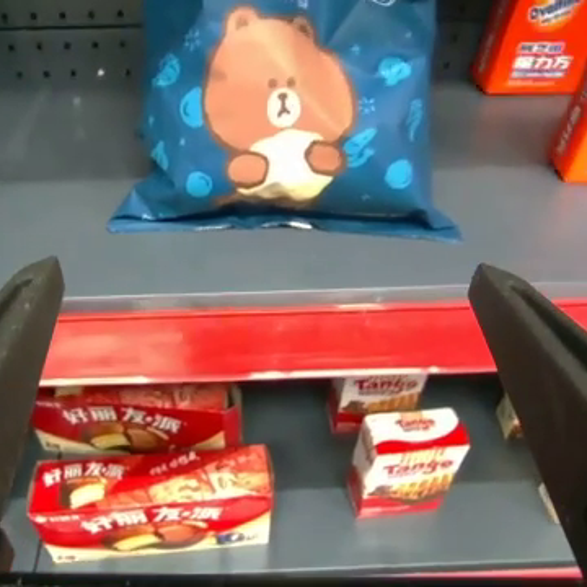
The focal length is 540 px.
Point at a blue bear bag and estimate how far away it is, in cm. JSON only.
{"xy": [287, 121], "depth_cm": 27.4}
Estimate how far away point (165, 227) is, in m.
0.32
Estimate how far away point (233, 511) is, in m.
0.52
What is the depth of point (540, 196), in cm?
34.3
